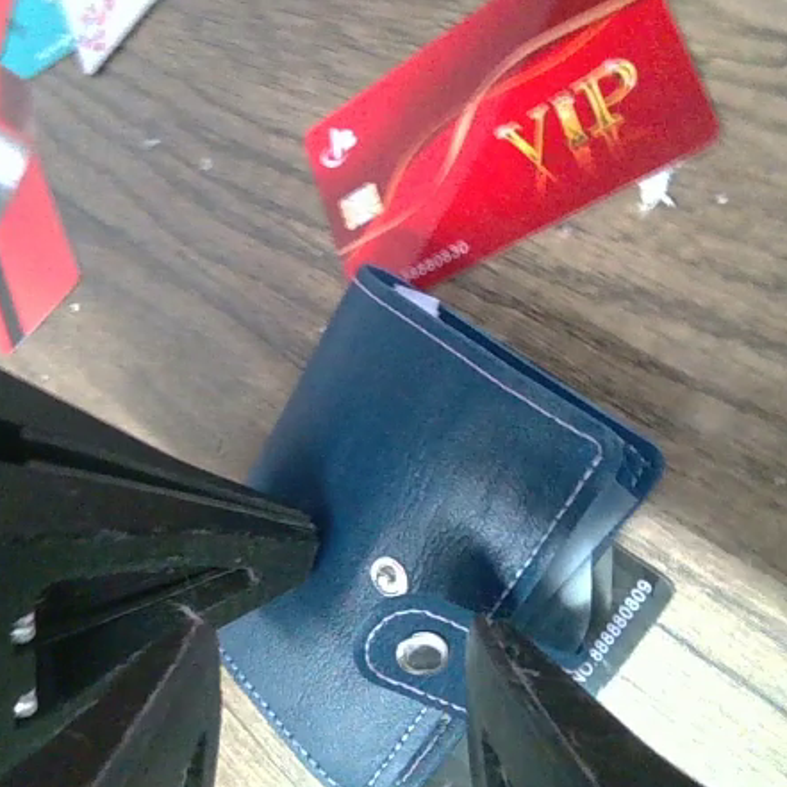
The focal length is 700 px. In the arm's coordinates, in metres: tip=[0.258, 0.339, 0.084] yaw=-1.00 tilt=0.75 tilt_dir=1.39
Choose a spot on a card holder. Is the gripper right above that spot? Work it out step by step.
Card holder: at (466, 489)
Where the gripper would land: (469, 604)
Offset right in the picture: about -0.003 m
Offset up in the picture: about 0.021 m
Picture right, in the arm's axes = (cos(yaw), sin(yaw)) = (cos(-1.00), sin(-1.00)) = (0.540, -0.841)
Picture up, in the arm's axes = (-sin(yaw), cos(yaw)) = (0.841, 0.540)
Move = offset right * picture right + offset up * picture up = -0.003 * (0.540, -0.841) + 0.021 * (0.841, 0.540) = (0.016, 0.014) m
Target = tip + move = (0.258, 0.339) + (0.016, 0.014) = (0.274, 0.353) m
Distance to move = sqrt(0.016^2 + 0.014^2) = 0.021 m
Lined up (within 0.02 m)? 0.021 >= 0.02, so no
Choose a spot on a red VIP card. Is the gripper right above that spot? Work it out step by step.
Red VIP card: at (557, 97)
Where the gripper would land: (469, 604)
Offset right in the picture: about 0.012 m
Offset up in the picture: about 0.103 m
Picture right, in the arm's axes = (cos(yaw), sin(yaw)) = (cos(-1.00), sin(-1.00)) = (0.540, -0.841)
Picture up, in the arm's axes = (-sin(yaw), cos(yaw)) = (0.841, 0.540)
Move = offset right * picture right + offset up * picture up = 0.012 * (0.540, -0.841) + 0.103 * (0.841, 0.540) = (0.093, 0.046) m
Target = tip + move = (0.258, 0.339) + (0.093, 0.046) = (0.351, 0.385) m
Distance to move = sqrt(0.093^2 + 0.046^2) = 0.104 m
Lined up (within 0.02 m)? 0.104 >= 0.02, so no
